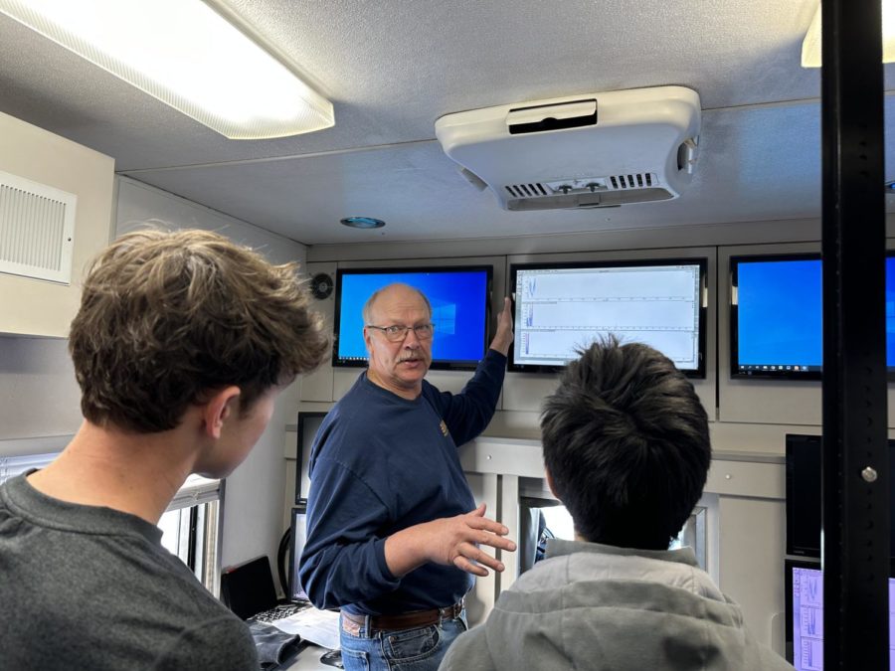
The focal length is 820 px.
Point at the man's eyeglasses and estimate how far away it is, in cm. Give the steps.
Location: (403, 330)
Opposite edges: (367, 327), (433, 331)
Apparent size = √((433 − 367)² + (331 − 327)²) = 66 px
Physical size ≈ 14.7 cm
Distance = focal length × physical size / apparent size = 820 × 14.7 / 66 = 182.6 cm
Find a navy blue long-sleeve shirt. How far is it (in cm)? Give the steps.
Location: (391, 491)
Opposite edges: (335, 606), (488, 350)
Apparent size = √((488 − 335)² + (606 − 350)²) = 298 px
Physical size ≈ 59.7 cm
Distance = focal length × physical size / apparent size = 820 × 59.7 / 298 = 164.3 cm
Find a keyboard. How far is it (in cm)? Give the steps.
Location: (279, 612)
Opposite edges: (253, 619), (309, 604)
Apparent size = √((309 − 253)² + (619 − 604)²) = 58 px
Physical size ≈ 15.6 cm
Distance = focal length × physical size / apparent size = 820 × 15.6 / 58 = 220.6 cm
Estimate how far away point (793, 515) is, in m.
1.755
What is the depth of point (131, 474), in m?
0.970
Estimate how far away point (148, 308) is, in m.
0.960
